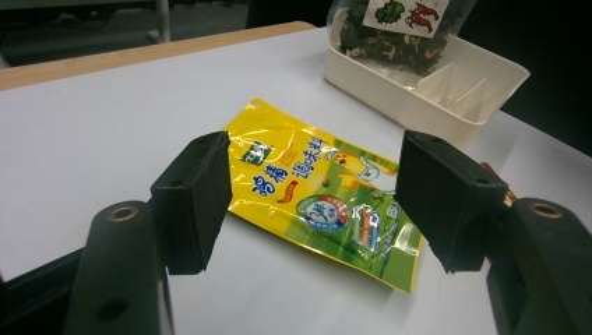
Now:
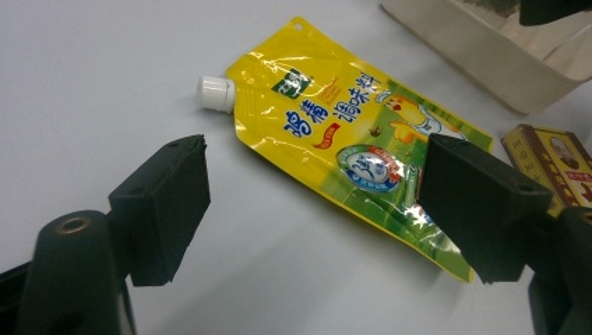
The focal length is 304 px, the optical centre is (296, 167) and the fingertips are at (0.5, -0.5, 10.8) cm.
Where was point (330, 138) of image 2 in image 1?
[290, 194]
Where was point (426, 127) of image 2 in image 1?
[367, 174]
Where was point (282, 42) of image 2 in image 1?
[246, 120]
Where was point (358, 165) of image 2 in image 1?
[314, 212]
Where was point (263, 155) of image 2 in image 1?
[237, 214]
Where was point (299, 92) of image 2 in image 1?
[263, 159]
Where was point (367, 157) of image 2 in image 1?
[321, 204]
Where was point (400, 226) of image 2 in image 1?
[351, 256]
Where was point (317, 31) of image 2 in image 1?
[273, 108]
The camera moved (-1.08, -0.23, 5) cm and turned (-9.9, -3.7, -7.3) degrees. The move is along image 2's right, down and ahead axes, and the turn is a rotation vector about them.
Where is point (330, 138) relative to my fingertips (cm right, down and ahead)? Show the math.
Same point in image 1: (290, 194)
Lens distortion: small
Without the rotation = (290, 194) rotated by (9.9, 3.7, 7.3) degrees = (310, 142)
Parallax in x = 310 - 330 = -20 px
Pixels from centre = 310 - 296 = 14 px
Depth = (focal length * move right - pixels from centre * move ahead) / parallax = (304 * (-1.08) - 14 * 5) / (-20) = (-328.32 - 70) / (-20) = -398.32 / (-20) = 19.9 cm
Right of the camera = (x - centre x) * depth / focal length = (330 - 296) * 19.9 / 304 = 2.2 cm
Down from the camera = (y - centre y) * depth / focal length = (138 - 167) * 19.9 / 304 = -1.9 cm
From the fingertips = (right, down, depth) - fingertips = (2.2, -1.9, 19.9) - (0.5, -0.5, 10.8) = (1.7, -1.4, 9.1) cm
If I closed now, would that point be between the fingertips? no
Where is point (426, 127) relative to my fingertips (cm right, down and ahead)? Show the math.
Same point in image 1: (367, 174)
Lens distortion: small
Without the rotation = (367, 174) rotated by (9.9, 3.7, 7.3) degrees = (391, 131)
Parallax in x = 391 - 426 = -35 px
Pixels from centre = 391 - 296 = 95 px
Depth = (focal length * move right - pixels from centre * move ahead) / parallax = (304 * (-1.08) - 95 * 5) / (-35) = (-328.32 - 475) / (-35) = -803.32 / (-35) = 23.0 cm
Right of the camera = (x - centre x) * depth / focal length = (426 - 296) * 23.0 / 304 = 9.8 cm
Down from the camera = (y - centre y) * depth / focal length = (127 - 167) * 23.0 / 304 = -3.0 cm
From the fingertips = (right, down, depth) - fingertips = (9.8, -3.0, 23.0) - (0.5, -0.5, 10.8) = (9.3, -2.5, 12.2) cm
If I closed now, would that point be between the fingertips? no
